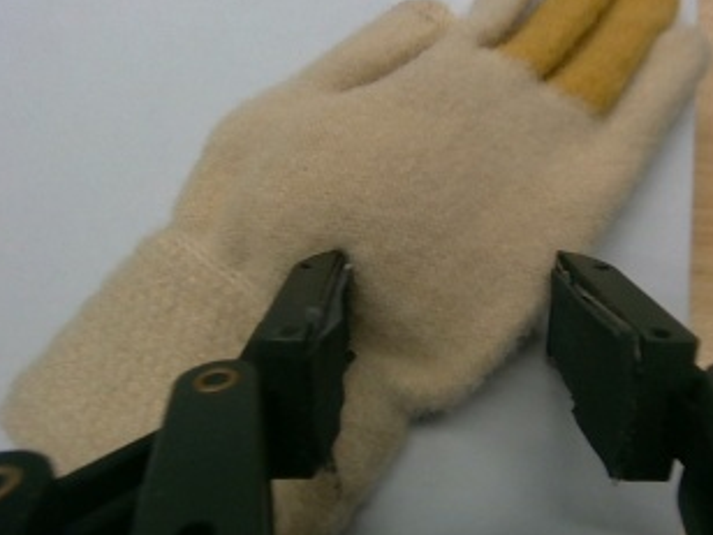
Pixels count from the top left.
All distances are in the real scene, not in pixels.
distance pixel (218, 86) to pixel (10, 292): 0.091 m
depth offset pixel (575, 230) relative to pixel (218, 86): -0.073 m
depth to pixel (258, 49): 0.182 m
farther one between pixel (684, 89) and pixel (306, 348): pixel (684, 89)
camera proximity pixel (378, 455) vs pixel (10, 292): pixel (378, 455)
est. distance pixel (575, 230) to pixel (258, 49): 0.132 m
